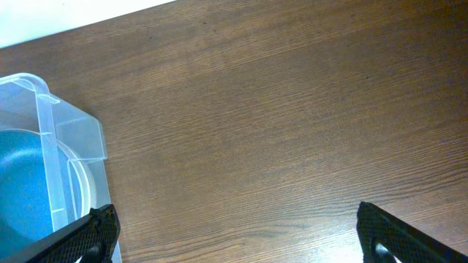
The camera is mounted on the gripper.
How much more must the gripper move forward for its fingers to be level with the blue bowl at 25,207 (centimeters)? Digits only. 18.8
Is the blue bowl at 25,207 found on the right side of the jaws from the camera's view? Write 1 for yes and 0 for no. 0
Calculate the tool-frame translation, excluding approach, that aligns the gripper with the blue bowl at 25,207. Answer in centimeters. left: 29.9, then down: 17.1
